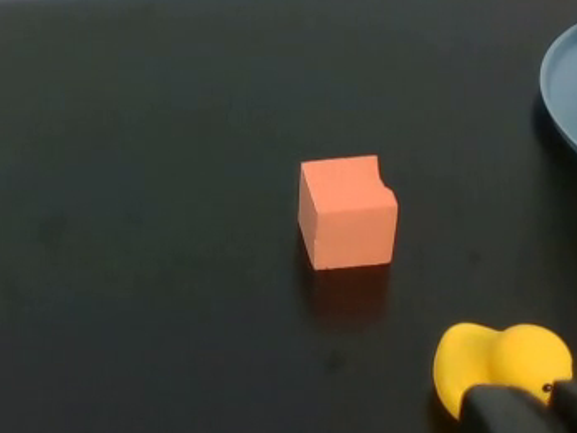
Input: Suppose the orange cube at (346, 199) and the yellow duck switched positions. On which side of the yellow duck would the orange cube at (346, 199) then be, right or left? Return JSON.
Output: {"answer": "right"}
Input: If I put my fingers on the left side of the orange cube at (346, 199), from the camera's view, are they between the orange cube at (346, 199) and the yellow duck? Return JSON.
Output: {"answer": "no"}
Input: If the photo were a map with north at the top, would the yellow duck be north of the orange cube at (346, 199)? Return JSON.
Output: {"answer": "no"}
